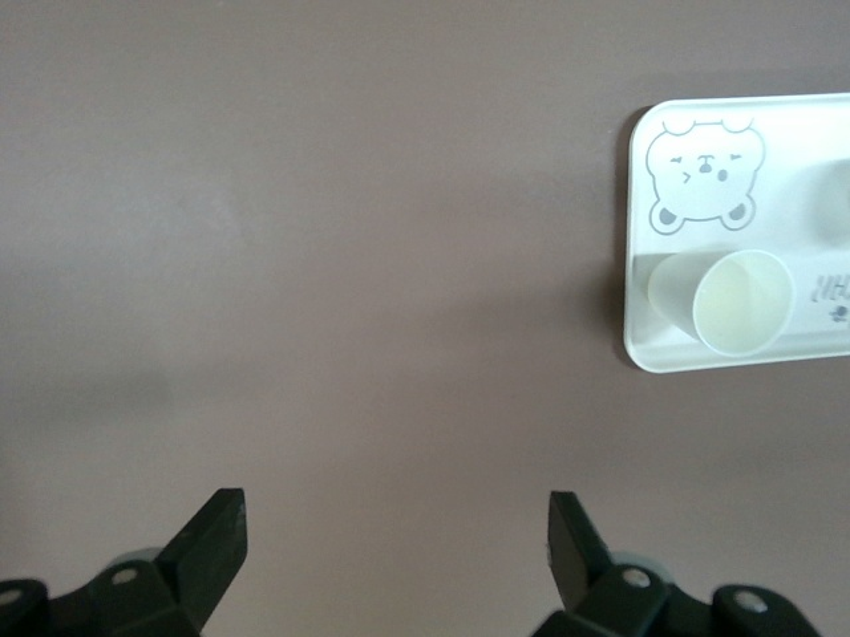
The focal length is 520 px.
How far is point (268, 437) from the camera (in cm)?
43.3
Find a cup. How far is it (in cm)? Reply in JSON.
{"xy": [751, 311], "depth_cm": 37.4}
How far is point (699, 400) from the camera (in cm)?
46.8
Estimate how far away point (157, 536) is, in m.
0.44
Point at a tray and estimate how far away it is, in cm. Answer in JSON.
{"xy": [739, 173], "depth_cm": 42.2}
